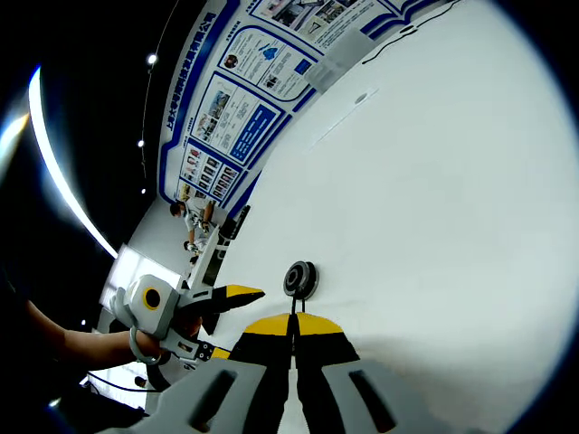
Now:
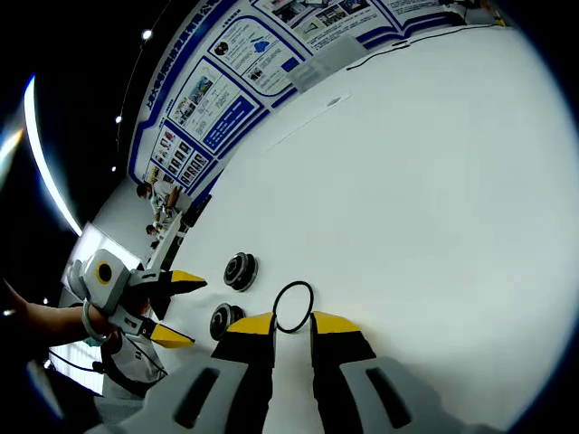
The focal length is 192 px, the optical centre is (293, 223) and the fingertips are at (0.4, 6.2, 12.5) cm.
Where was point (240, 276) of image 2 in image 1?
[302, 285]
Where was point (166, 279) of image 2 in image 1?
[220, 296]
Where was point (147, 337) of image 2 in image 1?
[205, 361]
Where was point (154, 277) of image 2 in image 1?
[206, 294]
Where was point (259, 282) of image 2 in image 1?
[322, 289]
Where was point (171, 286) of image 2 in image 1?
[226, 301]
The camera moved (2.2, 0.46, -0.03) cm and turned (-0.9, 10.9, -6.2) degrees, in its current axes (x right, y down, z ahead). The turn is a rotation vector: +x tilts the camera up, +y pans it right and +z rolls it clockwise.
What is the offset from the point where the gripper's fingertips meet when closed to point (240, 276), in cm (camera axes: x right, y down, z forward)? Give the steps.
Same point in image 1: (302, 285)
Lens distortion: too large to triangulate
Depth by eye ≈ 18.8 cm
Right of the camera ≈ -5.5 cm
Down from the camera ≈ 5.4 cm
Offset = (right, down, depth) − fingertips = (-5.5, 5.4, 18.8) − (0.4, 6.2, 12.5) = (-5.9, -0.8, 6.3) cm
Between the fingers? no
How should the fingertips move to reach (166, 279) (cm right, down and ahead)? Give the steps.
Same point in image 1: (220, 296)
Lens distortion: too large to triangulate
Depth by eye ≈ 19.7 cm
Right of the camera ≈ -16.1 cm
Down from the camera ≈ 7.1 cm
Offset = (right, down, depth) − fingertips = (-16.1, 7.1, 19.7) − (0.4, 6.2, 12.5) = (-16.5, 0.9, 7.2) cm
Between the fingers? no
